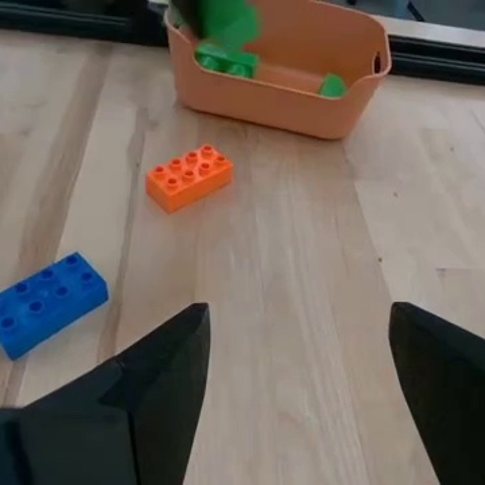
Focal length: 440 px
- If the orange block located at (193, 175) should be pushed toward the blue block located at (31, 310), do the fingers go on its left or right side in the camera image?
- right
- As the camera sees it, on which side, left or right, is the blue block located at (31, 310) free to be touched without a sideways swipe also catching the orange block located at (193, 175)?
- left
